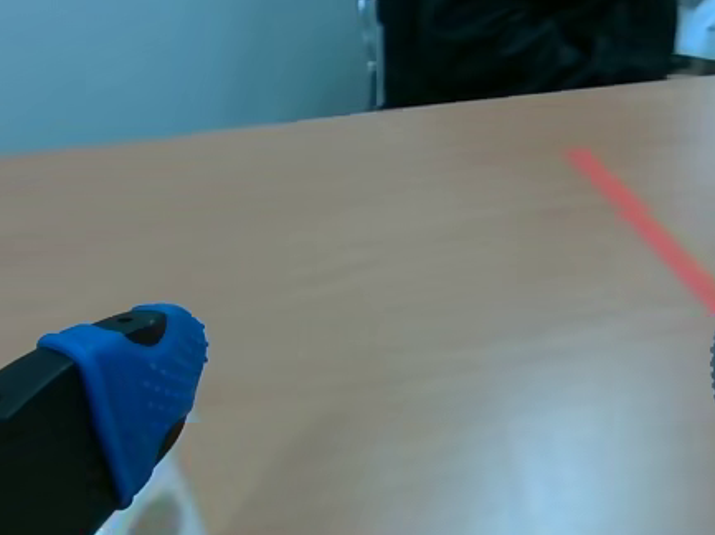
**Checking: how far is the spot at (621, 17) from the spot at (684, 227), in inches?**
I'd say 16.6 inches.

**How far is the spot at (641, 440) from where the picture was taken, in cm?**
I'd say 28.2 centimetres.

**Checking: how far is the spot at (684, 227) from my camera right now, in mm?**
Roughly 394 millimetres.

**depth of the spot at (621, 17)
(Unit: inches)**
It's 28.3 inches away.

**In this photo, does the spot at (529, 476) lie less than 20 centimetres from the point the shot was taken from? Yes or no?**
no

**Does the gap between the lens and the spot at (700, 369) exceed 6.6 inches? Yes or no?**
yes

